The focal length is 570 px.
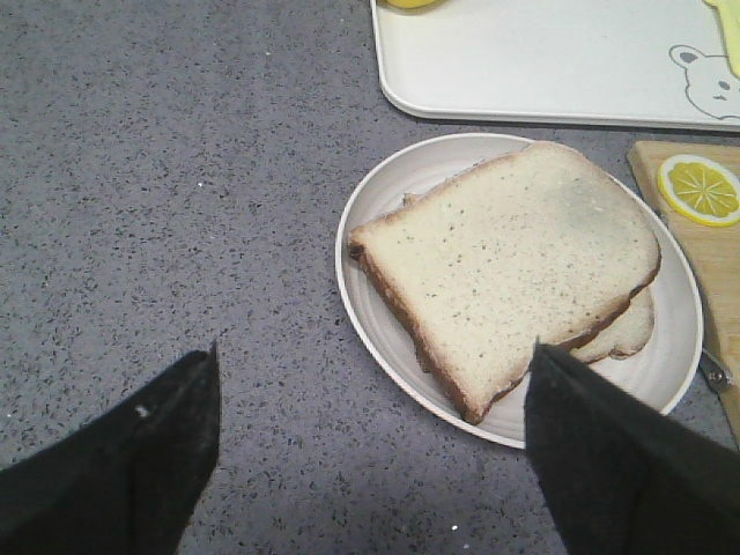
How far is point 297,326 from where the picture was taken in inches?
11.71

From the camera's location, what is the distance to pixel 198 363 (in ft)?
0.322

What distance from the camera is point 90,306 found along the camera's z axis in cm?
29.0

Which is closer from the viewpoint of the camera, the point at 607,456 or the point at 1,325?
the point at 607,456

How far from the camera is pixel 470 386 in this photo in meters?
0.249

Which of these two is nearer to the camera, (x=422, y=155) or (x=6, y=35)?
(x=422, y=155)

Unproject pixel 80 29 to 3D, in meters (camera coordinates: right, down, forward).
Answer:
(-0.209, -0.160, 0.411)

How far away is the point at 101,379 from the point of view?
270 mm

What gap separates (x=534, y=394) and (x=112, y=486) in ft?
0.231

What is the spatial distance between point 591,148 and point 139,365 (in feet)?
1.067

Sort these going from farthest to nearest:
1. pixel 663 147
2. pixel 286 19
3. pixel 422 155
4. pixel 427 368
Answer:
pixel 286 19 → pixel 663 147 → pixel 422 155 → pixel 427 368

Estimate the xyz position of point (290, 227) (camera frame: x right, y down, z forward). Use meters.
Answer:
(-0.047, -0.015, 0.333)

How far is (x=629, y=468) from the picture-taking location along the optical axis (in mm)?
78

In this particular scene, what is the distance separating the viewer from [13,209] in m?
0.318

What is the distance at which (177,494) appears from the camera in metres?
0.088

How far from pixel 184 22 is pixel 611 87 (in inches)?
13.01

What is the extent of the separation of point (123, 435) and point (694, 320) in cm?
30.7

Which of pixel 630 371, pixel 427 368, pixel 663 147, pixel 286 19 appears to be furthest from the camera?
pixel 286 19

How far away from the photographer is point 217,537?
0.239 m

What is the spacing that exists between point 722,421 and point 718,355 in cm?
3.4

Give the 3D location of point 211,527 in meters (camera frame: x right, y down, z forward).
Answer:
(-0.067, 0.116, 0.241)

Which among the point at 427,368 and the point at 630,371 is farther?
the point at 630,371
